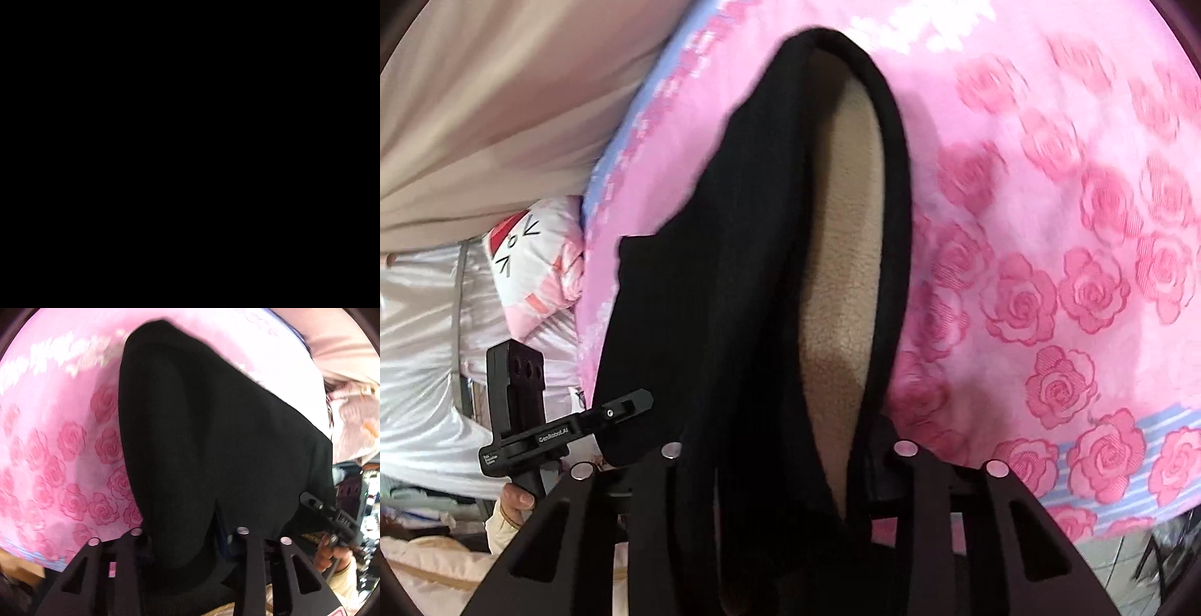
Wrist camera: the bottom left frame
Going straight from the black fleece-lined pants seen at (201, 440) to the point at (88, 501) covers 0.124 metres.
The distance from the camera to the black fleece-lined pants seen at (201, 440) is 0.131 metres.
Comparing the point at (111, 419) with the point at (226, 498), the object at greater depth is the point at (226, 498).
